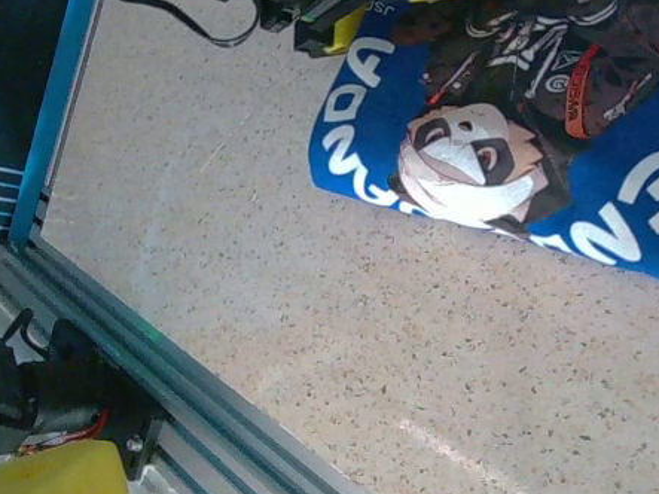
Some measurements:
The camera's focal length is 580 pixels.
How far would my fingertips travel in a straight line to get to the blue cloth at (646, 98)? 20.4 centimetres
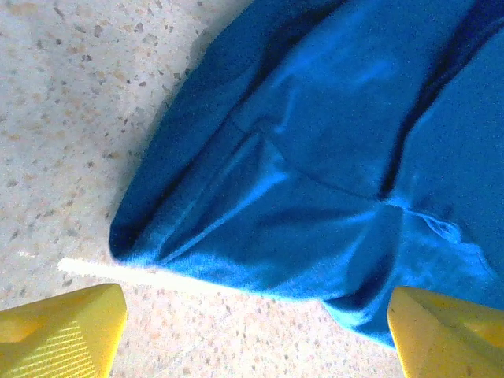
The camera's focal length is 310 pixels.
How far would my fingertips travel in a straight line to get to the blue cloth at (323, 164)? 8.9 centimetres
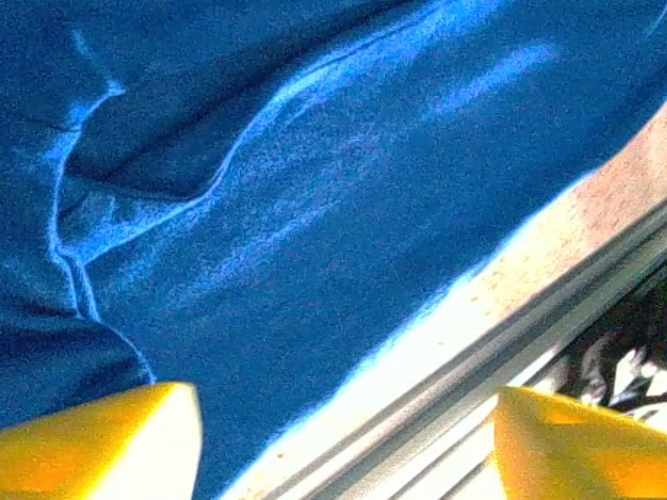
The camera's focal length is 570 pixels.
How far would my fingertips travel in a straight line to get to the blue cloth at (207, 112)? 9.3 centimetres
